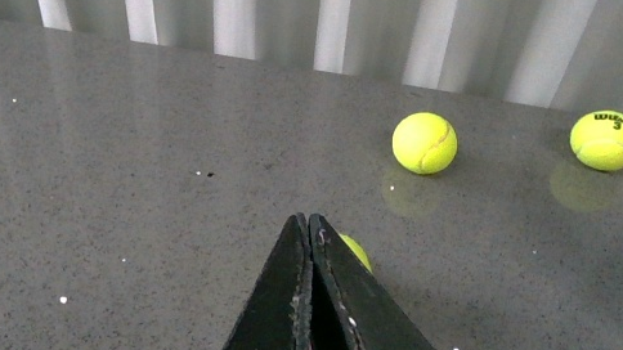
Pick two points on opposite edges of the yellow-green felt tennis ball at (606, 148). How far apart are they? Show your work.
Real size: about 6.6 cm
Opposite edges: (606, 111), (606, 170)
Size in pixels = 170 - 111 = 59 px
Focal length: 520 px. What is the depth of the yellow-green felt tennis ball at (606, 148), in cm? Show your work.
Depth = focal length * real size / size in pixels = 520 * 6.6 / 59 = 58.2 cm
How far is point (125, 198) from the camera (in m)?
0.501
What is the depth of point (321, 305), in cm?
8.0
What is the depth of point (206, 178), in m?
0.533
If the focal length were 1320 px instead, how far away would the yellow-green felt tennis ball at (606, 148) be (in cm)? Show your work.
Depth = focal length * real size / size in pixels = 1320 * 6.6 / 59 = 147.7 cm
